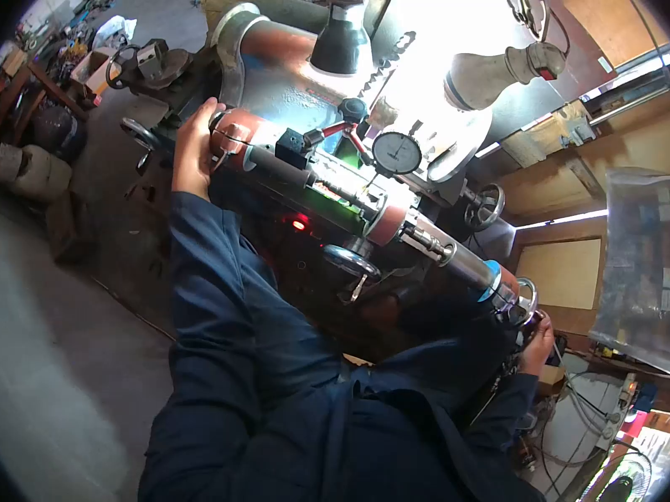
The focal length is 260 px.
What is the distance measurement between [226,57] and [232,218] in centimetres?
32.2

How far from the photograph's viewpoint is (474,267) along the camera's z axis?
36.9 cm

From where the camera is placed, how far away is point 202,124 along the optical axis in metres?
0.284

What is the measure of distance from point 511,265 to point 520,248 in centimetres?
11.6

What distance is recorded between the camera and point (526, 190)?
0.957 m

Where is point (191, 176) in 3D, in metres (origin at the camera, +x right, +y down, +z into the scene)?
(-0.187, -0.098, 0.290)

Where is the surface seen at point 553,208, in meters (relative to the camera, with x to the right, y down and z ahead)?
(1.072, -0.215, 0.912)

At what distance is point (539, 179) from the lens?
828mm

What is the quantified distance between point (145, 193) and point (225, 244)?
2.782 feet

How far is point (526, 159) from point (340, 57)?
67.5 centimetres

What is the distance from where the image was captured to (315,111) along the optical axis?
44.4 cm

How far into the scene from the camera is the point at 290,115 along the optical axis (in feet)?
1.534

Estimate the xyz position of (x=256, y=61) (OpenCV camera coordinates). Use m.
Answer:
(-0.139, -0.339, 0.351)

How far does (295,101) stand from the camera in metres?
0.435

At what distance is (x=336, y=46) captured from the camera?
0.811 ft

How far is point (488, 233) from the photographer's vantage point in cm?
131.6
